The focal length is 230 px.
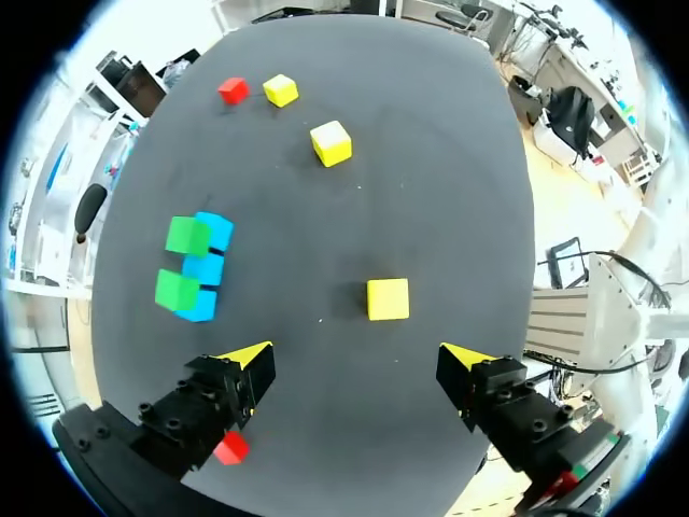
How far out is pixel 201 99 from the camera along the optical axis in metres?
0.242

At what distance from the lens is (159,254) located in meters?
0.203

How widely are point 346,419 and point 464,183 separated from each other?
0.270 metres

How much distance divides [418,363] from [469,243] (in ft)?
0.413

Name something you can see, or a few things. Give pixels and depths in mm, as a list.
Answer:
- yellow cube [387,299]: 166 mm

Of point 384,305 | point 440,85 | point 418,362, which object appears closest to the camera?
point 384,305

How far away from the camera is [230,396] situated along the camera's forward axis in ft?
0.187

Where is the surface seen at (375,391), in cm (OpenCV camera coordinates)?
(1.8, 11.8, 18.5)

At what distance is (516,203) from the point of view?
213mm

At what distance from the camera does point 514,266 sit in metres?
0.202

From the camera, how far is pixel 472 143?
0.734 feet

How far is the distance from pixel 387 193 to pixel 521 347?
0.734ft

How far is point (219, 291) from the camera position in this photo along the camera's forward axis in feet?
0.648

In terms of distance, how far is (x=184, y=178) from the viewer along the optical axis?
217 mm

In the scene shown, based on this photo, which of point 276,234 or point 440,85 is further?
point 440,85

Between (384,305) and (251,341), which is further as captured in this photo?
(251,341)

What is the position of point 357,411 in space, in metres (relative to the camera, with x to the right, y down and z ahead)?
(0.003, 0.140, 0.181)

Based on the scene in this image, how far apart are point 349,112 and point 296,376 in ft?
0.957
